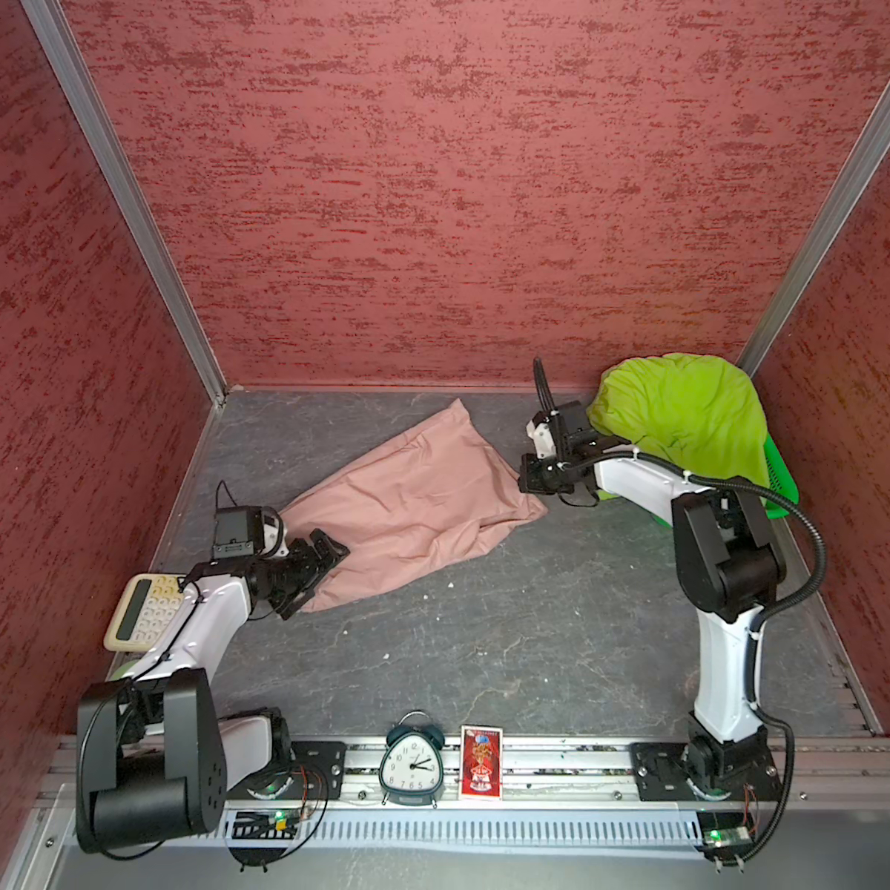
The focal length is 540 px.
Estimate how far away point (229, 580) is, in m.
0.604
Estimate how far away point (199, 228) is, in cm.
96.9
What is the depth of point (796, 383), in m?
1.052
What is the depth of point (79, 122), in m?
0.804
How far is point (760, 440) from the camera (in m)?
1.015
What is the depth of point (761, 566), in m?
0.563
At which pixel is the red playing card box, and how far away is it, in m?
(480, 770), 0.741 m
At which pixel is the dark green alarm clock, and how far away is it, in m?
(412, 762), 0.726 m
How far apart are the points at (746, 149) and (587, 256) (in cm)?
28.8
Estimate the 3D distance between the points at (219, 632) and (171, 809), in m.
0.163
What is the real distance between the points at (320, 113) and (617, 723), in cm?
102.1
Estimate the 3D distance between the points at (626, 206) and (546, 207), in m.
0.138
